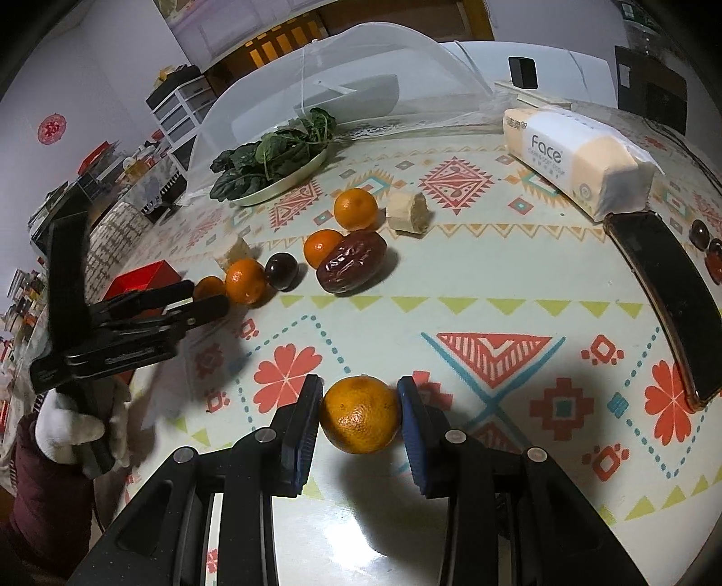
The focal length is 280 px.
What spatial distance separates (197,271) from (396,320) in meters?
0.261

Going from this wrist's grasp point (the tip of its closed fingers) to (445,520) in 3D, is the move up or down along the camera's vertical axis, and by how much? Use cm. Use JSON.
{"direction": "down", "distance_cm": 5.8}

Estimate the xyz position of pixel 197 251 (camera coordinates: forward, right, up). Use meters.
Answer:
(0.334, -0.221, 0.083)

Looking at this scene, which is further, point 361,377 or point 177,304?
point 177,304

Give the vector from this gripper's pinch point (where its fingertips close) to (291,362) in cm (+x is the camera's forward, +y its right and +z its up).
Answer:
(4.5, -4.4, 0.3)

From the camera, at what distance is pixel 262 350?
189mm

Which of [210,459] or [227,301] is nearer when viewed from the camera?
[210,459]

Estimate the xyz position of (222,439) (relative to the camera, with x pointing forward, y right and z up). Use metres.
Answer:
(0.156, -0.090, -0.086)

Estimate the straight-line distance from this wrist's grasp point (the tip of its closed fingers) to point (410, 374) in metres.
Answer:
0.031

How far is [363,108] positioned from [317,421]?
0.399m

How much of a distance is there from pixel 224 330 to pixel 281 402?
9.6cm

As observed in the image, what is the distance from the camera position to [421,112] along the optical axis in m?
0.300

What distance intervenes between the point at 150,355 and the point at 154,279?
0.193m

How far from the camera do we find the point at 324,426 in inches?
4.14

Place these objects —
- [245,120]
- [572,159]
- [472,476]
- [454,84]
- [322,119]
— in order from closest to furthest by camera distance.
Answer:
[472,476] < [572,159] < [454,84] < [322,119] < [245,120]

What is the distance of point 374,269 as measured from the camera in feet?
0.582

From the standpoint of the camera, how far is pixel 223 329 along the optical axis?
216 mm

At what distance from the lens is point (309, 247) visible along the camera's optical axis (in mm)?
197

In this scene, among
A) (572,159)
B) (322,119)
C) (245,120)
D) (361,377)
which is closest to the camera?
(361,377)

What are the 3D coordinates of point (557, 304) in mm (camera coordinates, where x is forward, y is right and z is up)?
(133, 119, 4)

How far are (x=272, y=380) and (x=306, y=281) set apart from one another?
0.270 feet

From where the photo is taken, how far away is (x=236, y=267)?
0.656ft

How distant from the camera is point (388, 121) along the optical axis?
1.071 ft

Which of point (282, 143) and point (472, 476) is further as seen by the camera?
point (282, 143)

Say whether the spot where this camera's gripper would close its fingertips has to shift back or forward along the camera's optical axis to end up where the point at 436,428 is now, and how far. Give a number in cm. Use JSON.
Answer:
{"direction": "back", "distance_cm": 4.8}

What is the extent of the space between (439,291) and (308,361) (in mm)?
93

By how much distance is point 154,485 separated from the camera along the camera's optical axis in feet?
0.158
